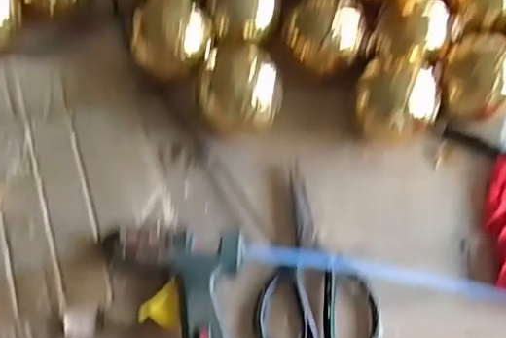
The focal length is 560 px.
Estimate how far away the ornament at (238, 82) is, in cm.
50.0
